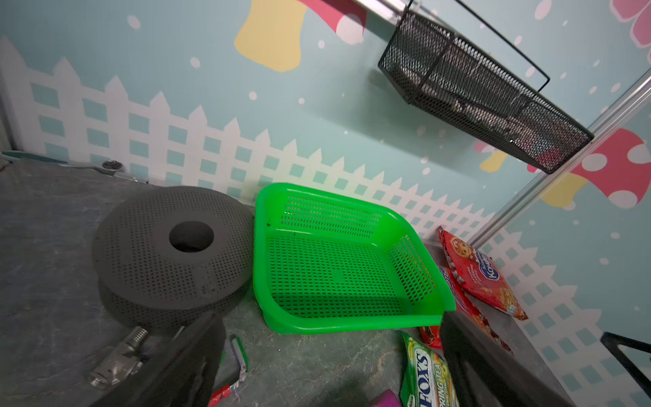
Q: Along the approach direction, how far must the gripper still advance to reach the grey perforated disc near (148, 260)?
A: Around 15.4 centimetres forward.
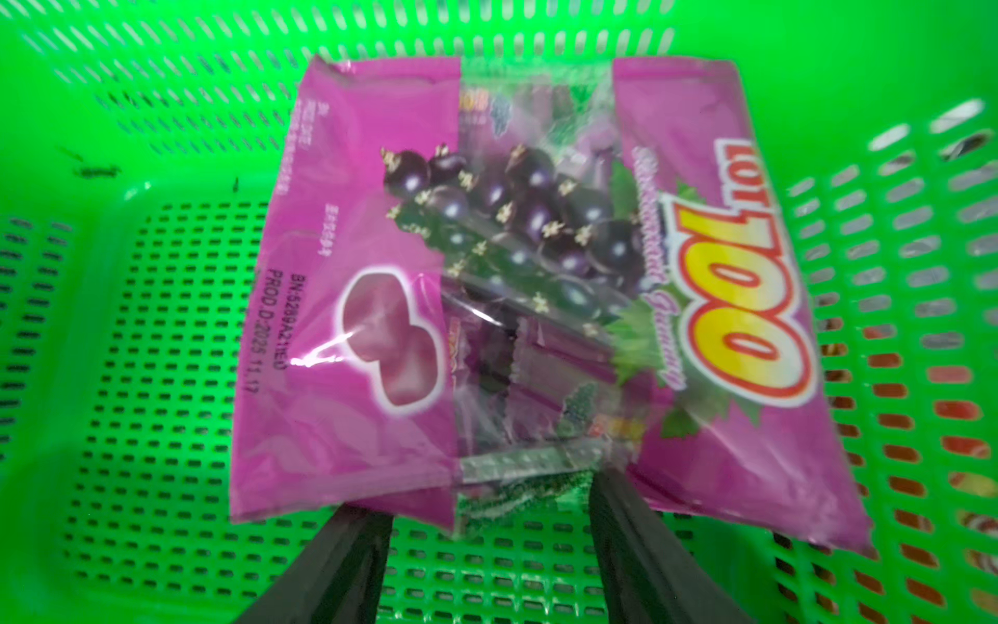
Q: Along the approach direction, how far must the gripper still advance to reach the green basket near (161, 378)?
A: Around 7.6 centimetres forward.
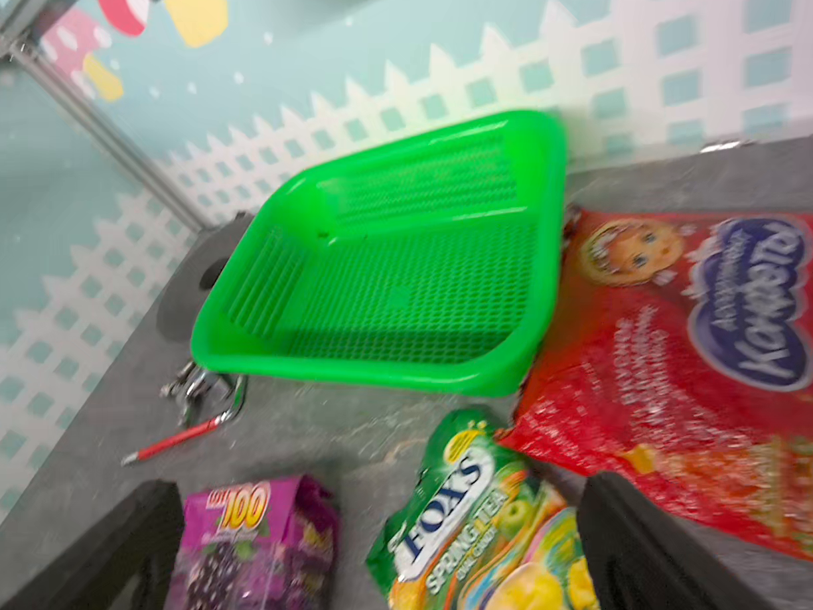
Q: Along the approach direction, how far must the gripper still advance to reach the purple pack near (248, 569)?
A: Around 13.1 centimetres forward.
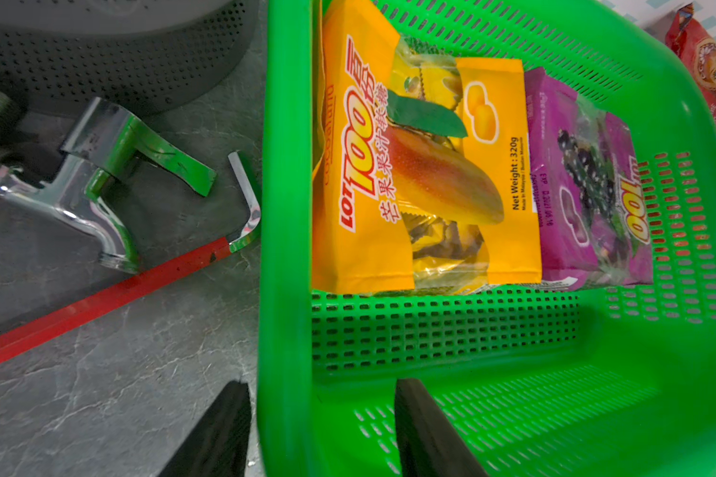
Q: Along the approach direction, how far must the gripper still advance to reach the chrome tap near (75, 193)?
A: Around 7.0 centimetres forward.
